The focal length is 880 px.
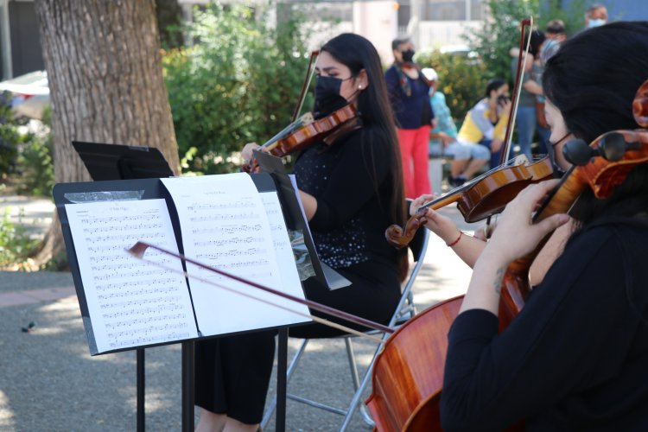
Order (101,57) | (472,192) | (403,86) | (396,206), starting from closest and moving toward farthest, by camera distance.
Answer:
(472,192) → (396,206) → (101,57) → (403,86)

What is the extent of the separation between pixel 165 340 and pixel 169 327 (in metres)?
0.03

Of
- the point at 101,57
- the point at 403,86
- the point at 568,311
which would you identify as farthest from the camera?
the point at 403,86

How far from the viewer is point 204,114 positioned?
848cm

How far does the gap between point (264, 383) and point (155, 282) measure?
2.91ft

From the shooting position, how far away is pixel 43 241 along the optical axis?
590 cm

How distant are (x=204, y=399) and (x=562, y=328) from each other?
1.64 meters

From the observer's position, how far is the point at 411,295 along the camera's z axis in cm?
322

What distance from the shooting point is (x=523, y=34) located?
2.68 metres

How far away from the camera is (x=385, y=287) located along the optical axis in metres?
2.95

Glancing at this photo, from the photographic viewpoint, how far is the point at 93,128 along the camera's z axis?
536 cm

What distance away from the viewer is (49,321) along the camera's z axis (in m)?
4.55

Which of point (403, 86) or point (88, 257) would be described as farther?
point (403, 86)

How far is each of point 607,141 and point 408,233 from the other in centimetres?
110

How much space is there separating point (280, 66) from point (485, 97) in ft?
8.94

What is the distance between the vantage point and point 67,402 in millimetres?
3479

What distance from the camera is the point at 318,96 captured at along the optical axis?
323 cm

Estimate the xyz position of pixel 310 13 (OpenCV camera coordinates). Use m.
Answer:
(-0.14, -2.11, 9.13)

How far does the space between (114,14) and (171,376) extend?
2.54 meters

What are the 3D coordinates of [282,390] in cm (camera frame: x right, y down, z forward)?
(-11, 44, 225)

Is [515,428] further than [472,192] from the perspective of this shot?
No

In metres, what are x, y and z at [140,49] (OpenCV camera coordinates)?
(-1.13, -1.03, 5.42)

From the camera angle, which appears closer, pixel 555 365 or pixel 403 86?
pixel 555 365
